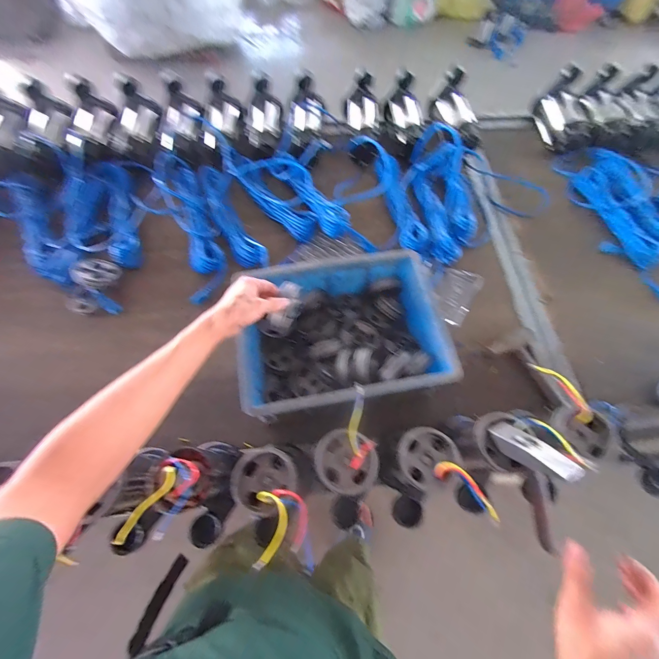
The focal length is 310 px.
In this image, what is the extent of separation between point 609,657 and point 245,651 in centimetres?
36.7

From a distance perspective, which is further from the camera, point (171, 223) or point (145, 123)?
point (145, 123)

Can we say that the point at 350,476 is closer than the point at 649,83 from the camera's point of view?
Yes

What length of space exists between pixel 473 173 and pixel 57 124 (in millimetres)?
1333

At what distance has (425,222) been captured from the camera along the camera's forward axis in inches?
33.25

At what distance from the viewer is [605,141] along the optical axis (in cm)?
102.0

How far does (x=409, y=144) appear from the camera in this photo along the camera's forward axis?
96.2 cm

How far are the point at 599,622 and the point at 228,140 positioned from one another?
1.235 meters

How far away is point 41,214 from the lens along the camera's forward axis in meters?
0.846

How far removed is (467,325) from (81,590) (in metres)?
0.930

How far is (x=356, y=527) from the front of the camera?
4.300ft

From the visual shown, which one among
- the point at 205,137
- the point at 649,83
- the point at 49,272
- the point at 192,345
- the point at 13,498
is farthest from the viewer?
the point at 649,83

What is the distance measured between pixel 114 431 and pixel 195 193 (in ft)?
2.530

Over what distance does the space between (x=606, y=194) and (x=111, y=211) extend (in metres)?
1.463

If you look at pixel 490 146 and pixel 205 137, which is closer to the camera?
pixel 205 137

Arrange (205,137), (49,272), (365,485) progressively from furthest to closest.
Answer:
(205,137) > (49,272) > (365,485)

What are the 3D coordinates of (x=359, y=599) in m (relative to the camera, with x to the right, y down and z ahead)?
(0.053, 0.484, 0.553)

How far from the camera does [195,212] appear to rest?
86.9 centimetres

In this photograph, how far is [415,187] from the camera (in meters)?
0.919

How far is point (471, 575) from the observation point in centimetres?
107.9

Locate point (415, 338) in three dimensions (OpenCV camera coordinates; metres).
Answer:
(0.190, 0.020, 0.676)

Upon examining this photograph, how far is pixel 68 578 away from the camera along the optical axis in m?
0.538

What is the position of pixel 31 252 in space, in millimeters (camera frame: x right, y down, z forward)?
(-774, -200, 800)
